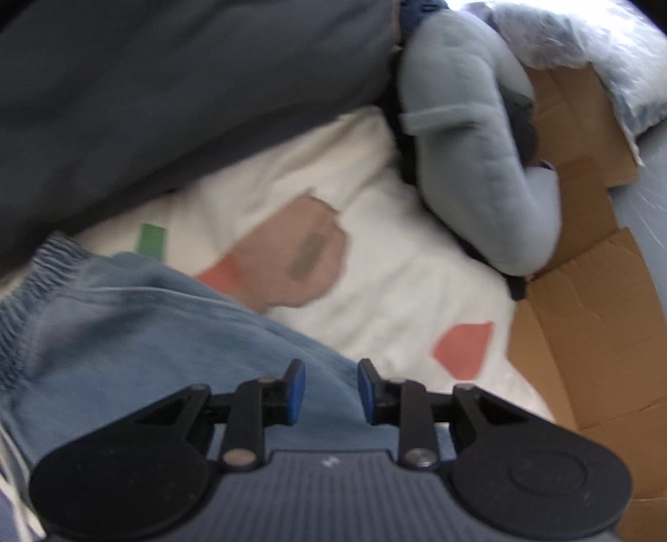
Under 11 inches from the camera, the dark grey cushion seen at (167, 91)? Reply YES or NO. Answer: YES.
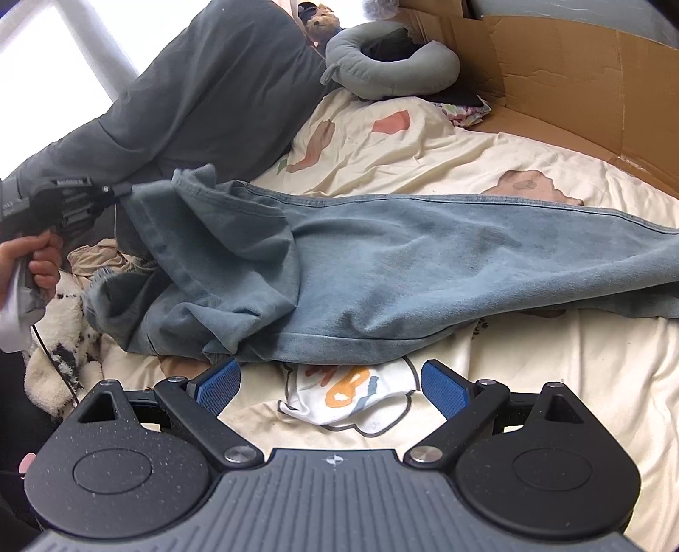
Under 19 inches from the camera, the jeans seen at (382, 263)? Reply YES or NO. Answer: YES.
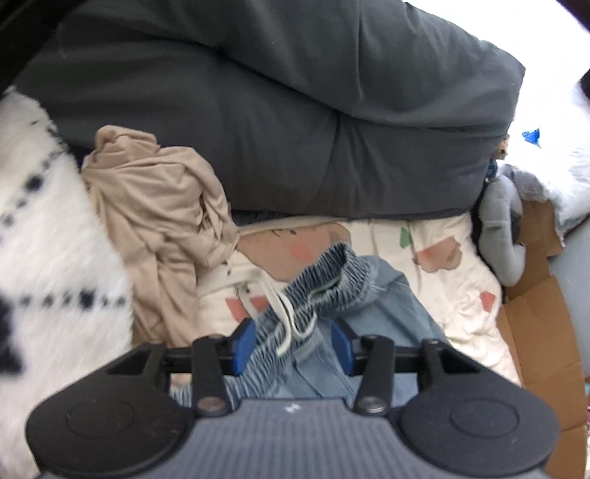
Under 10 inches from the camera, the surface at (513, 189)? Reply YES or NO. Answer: NO.
